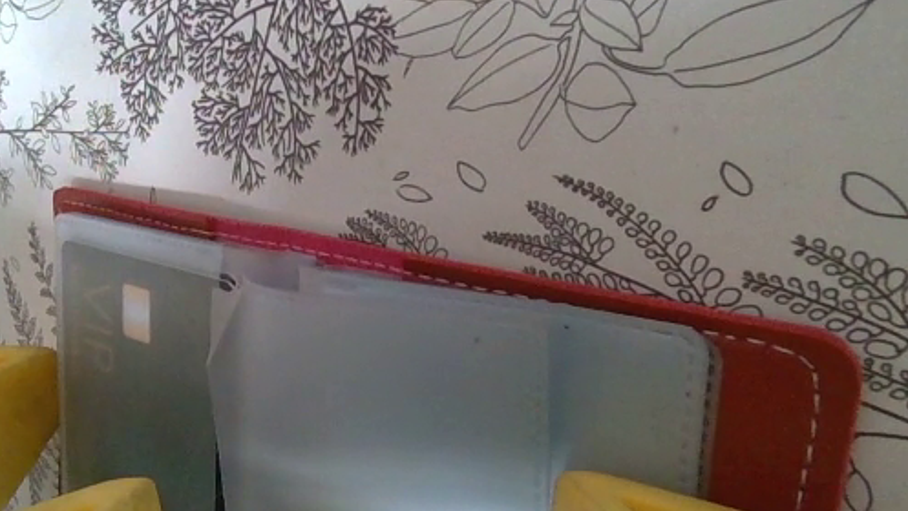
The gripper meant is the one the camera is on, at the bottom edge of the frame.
The Euclidean distance from the gripper fingertips to the thin leaf at (x=757, y=41) is 0.07 meters.
With the gripper as reference, the red card holder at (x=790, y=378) sits to the right.
